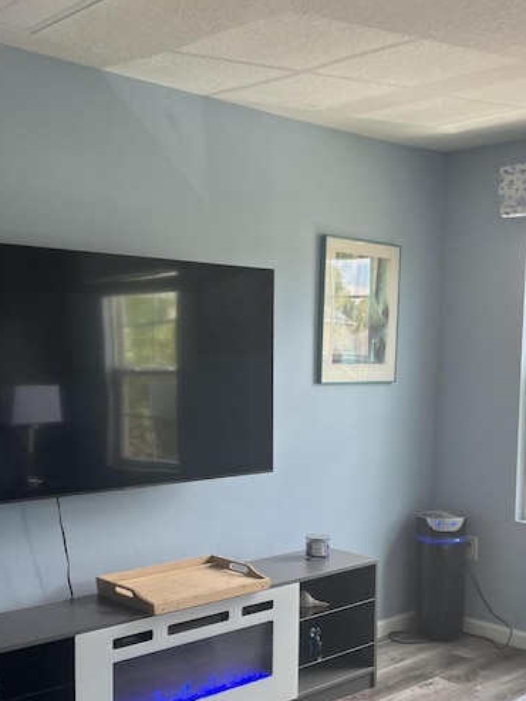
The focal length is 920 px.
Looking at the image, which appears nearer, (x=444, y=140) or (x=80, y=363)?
(x=80, y=363)

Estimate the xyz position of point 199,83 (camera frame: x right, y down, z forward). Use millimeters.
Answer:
(-238, -990, 3538)

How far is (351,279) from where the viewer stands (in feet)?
14.3

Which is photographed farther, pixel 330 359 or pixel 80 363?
pixel 330 359

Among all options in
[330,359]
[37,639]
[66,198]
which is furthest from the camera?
[330,359]

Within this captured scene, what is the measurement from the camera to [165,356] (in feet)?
11.0

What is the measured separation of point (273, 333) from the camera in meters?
3.83

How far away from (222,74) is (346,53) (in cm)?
49

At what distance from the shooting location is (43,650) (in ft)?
9.47

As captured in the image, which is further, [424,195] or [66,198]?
[424,195]

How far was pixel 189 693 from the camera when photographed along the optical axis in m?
3.20

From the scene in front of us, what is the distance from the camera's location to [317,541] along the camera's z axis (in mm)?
3818

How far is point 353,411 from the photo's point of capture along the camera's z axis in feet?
14.4

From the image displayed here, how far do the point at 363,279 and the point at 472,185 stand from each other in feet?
2.71

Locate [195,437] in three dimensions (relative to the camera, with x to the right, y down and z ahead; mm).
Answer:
(-257, 331, 3460)

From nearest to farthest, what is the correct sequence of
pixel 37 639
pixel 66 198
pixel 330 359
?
pixel 37 639 → pixel 66 198 → pixel 330 359

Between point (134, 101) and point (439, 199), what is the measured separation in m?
1.94

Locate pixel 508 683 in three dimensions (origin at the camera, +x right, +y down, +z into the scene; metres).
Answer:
(1.08, 1.46, 3.93)

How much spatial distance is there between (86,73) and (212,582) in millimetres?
1873

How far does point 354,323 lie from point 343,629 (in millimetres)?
1411

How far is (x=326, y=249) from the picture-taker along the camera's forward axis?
420cm

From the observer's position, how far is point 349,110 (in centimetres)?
394

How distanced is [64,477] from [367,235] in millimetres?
2060
